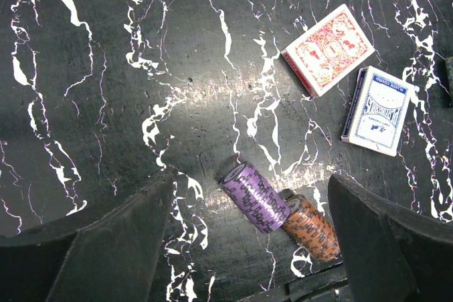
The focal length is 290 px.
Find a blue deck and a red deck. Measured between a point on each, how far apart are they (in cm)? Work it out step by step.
Blue deck: pixel (377, 109), depth ≈ 33.7 cm
Red deck: pixel (328, 49), depth ≈ 31.9 cm
Gap across the image ≈ 9.0 cm
Depth gap = 33.7 - 31.9 = 1.8 cm
Distance = sqrt(gap across the image^2 + depth gap^2) = sqrt(9.0^2 + 1.8^2) = 9.2 cm
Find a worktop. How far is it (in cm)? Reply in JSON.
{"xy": [75, 81], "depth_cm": 27.5}
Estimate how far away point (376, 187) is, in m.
0.361
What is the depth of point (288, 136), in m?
0.329
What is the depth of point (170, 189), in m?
0.149
